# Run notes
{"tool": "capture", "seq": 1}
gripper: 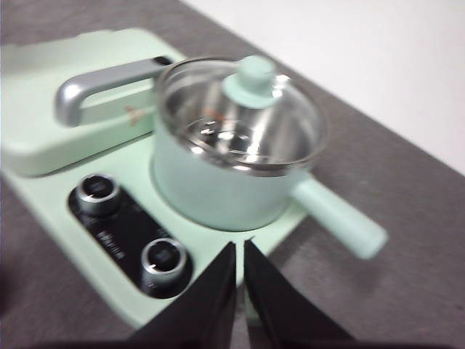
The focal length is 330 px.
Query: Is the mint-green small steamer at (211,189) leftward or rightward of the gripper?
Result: Easy: left.
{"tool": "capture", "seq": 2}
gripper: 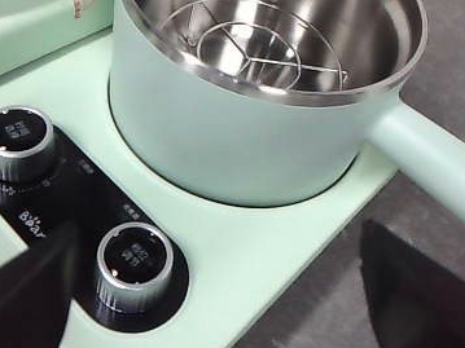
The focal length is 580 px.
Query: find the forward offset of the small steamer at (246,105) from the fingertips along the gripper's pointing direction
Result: 0.125 m.
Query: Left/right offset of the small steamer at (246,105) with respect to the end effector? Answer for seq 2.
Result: About 0.011 m to the right.
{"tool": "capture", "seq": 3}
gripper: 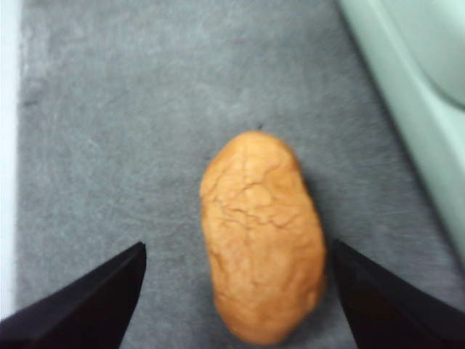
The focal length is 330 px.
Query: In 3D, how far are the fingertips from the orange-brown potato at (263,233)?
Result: Around 0.011 m, I'd say.
